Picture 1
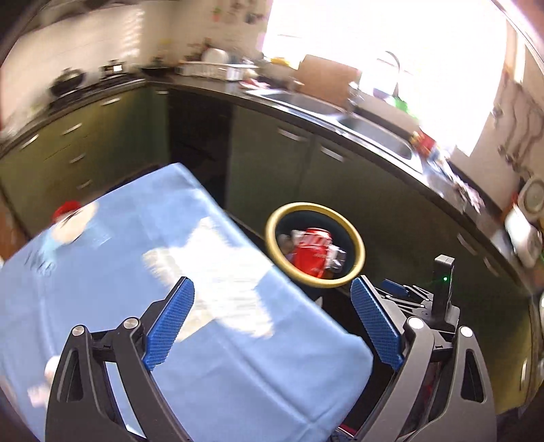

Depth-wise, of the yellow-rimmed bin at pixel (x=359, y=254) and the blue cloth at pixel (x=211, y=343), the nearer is the blue cloth.
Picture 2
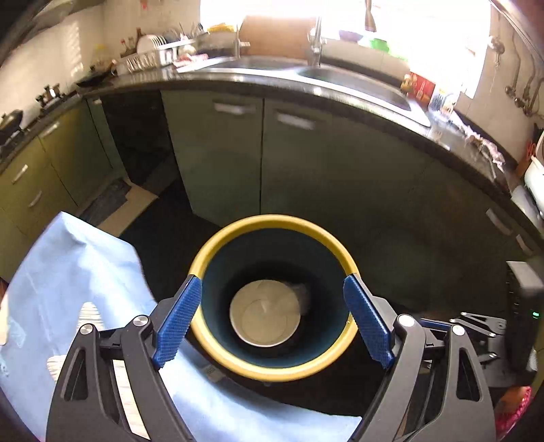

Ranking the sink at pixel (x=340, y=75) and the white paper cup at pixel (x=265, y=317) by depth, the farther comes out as the sink.
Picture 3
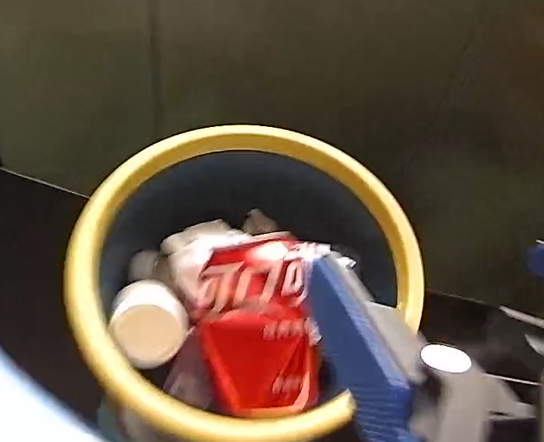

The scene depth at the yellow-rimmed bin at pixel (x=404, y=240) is 327 mm.
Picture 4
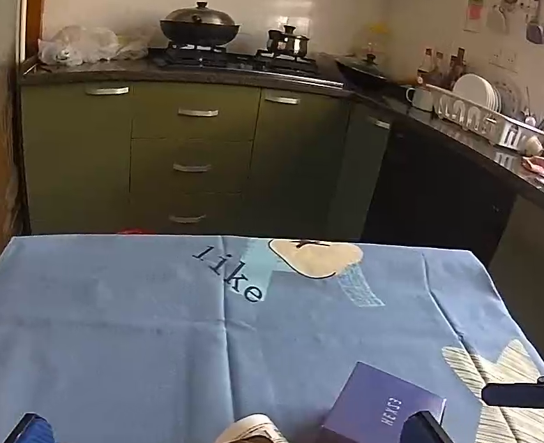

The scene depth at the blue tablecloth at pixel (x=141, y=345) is 345 mm.
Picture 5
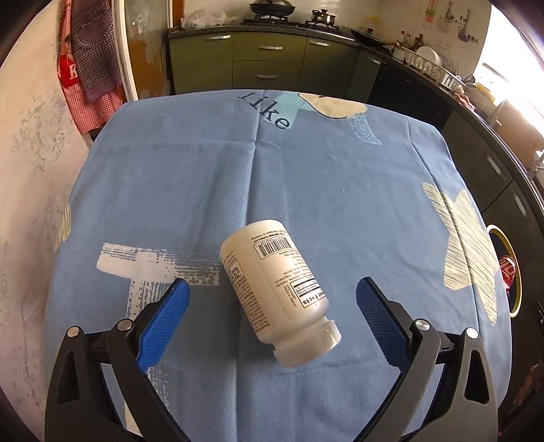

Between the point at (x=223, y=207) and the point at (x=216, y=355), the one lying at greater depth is the point at (x=223, y=207).
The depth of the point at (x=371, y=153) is 248 mm.
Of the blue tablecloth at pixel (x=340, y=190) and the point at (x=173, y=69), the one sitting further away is the point at (x=173, y=69).
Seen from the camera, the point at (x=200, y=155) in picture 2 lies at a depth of 693 mm.
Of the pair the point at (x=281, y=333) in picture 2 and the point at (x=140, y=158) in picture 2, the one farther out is the point at (x=140, y=158) in picture 2.
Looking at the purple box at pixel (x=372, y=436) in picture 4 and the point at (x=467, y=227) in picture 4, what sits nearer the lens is the purple box at pixel (x=372, y=436) in picture 4.
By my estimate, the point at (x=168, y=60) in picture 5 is 900 mm from the camera.
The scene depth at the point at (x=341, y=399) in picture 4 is 263 mm.
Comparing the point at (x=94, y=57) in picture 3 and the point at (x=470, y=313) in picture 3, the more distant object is the point at (x=470, y=313) in picture 3.
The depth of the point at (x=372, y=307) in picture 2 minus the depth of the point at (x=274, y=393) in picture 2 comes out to -536 mm.
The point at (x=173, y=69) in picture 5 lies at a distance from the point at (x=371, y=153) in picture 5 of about 1373 mm.
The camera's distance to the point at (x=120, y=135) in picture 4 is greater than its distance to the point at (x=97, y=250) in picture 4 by 1016 mm.
